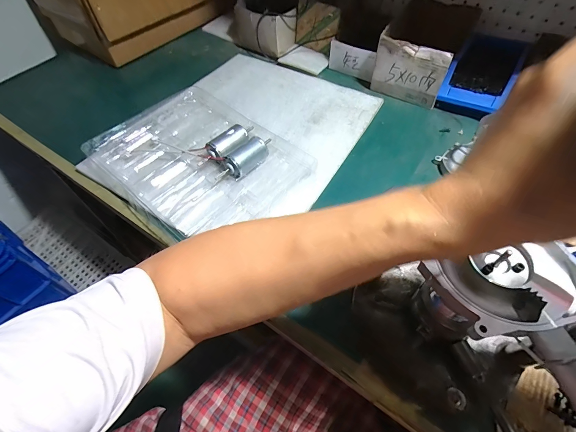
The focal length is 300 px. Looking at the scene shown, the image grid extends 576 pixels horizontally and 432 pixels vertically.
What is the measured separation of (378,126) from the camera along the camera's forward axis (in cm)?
59.2

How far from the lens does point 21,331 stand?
172 millimetres

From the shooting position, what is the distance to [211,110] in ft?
2.054

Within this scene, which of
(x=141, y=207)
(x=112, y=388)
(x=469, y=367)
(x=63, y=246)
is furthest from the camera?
(x=63, y=246)

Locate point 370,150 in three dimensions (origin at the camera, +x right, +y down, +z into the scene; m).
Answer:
(0.156, -0.124, 0.567)

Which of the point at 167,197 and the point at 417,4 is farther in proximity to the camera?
the point at 417,4

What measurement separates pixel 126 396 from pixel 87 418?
24 mm

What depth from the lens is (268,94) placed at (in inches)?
25.93

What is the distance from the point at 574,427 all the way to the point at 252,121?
61.6cm

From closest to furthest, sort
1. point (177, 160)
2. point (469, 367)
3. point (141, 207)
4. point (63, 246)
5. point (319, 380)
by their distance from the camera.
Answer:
1. point (469, 367)
2. point (319, 380)
3. point (141, 207)
4. point (177, 160)
5. point (63, 246)

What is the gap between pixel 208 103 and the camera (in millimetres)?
638

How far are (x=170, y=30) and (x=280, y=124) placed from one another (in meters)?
0.564

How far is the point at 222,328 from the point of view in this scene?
23.6 centimetres

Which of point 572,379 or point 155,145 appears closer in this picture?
point 572,379

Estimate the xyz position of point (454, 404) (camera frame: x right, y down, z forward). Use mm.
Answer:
(173, 196, 312)

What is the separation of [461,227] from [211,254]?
0.158m

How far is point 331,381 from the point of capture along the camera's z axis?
426 mm

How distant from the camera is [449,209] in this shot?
151 mm

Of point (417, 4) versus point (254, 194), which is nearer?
point (254, 194)

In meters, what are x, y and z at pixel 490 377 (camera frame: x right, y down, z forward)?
(0.220, 0.176, 0.327)

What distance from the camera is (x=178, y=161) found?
54.2 cm

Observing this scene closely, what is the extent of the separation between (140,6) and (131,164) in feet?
1.597

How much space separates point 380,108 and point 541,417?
530 millimetres
